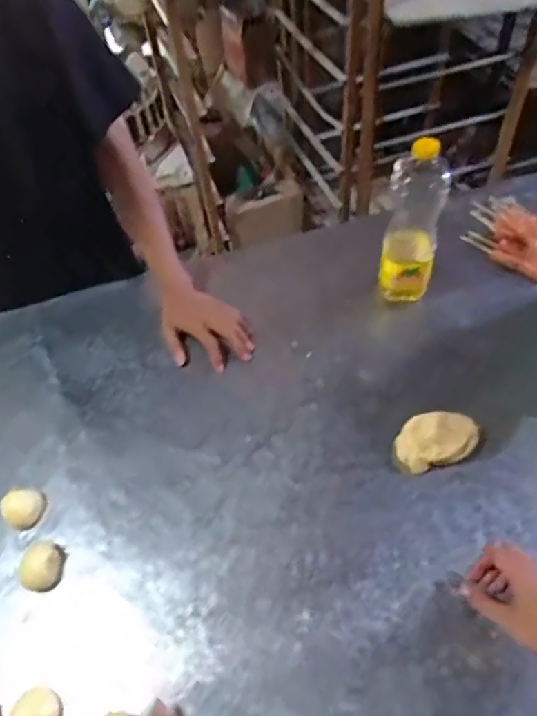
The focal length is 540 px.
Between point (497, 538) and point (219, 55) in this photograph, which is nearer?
point (497, 538)

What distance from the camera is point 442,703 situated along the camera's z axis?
58.0 cm

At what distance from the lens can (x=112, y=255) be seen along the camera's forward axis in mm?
931

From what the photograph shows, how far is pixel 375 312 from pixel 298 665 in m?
0.508

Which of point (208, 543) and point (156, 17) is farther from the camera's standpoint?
point (156, 17)

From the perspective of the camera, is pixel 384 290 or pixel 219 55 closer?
pixel 384 290

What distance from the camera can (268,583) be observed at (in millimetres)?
630

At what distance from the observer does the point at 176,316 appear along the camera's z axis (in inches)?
32.89

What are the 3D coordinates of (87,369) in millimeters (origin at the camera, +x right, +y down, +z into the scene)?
(-282, 17, 841)

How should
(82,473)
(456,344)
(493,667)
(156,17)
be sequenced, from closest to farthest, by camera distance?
(493,667)
(82,473)
(456,344)
(156,17)

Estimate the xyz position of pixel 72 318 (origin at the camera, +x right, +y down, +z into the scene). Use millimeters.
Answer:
(-326, -66, 901)

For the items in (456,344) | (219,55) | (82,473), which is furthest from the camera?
(219,55)

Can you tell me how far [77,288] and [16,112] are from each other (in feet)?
0.955

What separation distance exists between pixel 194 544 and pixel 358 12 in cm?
125.3

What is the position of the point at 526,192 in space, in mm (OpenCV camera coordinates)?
(485, -311, 1014)

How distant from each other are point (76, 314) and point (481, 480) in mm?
674

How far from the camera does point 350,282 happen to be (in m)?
0.881

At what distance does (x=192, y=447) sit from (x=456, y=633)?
39.9 centimetres

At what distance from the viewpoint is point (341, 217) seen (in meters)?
1.931

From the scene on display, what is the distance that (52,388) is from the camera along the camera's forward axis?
2.681 ft

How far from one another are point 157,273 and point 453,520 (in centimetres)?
54.0

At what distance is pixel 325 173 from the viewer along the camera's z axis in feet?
6.071

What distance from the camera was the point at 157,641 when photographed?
607 millimetres
